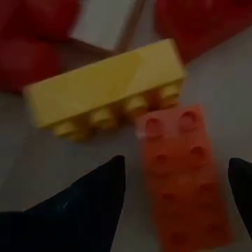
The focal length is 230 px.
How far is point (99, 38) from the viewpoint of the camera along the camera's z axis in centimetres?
11.5

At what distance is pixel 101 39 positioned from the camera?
115mm

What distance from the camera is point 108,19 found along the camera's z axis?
0.12 metres

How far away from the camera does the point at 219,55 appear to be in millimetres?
125

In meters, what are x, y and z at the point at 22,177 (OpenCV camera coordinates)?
(-0.053, 0.027, 0.127)

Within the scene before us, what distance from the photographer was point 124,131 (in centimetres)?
12.4

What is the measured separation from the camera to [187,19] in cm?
10.7

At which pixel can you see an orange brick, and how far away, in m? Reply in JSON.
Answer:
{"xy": [177, 168], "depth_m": 0.092}

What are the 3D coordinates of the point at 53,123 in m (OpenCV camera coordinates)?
(-0.028, -0.001, 0.095)

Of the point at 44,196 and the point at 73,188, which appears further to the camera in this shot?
the point at 44,196

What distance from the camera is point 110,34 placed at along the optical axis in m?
0.12

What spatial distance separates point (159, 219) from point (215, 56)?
94mm

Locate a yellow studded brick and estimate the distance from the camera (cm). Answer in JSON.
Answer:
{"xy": [108, 83], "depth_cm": 9.3}

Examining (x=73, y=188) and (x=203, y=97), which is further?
(x=203, y=97)

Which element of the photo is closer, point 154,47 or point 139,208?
point 154,47

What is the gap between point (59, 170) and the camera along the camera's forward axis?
125mm

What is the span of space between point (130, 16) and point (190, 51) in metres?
0.04

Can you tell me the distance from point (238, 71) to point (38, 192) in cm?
12.7

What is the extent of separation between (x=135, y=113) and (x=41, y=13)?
68 millimetres
